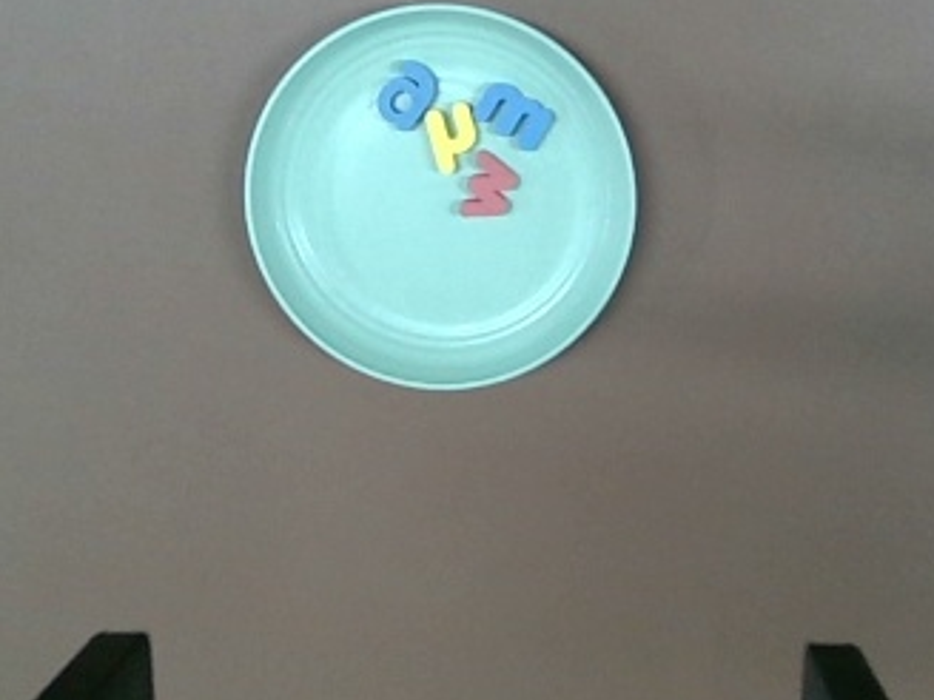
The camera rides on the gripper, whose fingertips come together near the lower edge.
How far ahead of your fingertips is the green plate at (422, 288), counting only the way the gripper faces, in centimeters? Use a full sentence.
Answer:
Ignoring sideways offset, the green plate at (422, 288) is ahead of the fingertips along the gripper's axis by 43.1 cm.
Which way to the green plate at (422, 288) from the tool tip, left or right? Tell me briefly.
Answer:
The green plate at (422, 288) lies to the gripper's left.
